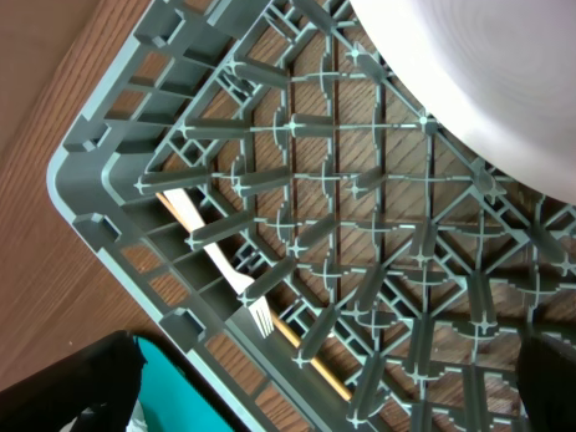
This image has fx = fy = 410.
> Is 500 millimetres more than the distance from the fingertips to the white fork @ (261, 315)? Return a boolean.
true
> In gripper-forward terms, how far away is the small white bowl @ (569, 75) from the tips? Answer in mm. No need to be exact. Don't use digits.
one hundred sixteen millimetres
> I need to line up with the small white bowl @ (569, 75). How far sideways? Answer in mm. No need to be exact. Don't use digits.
right one hundred seven millimetres
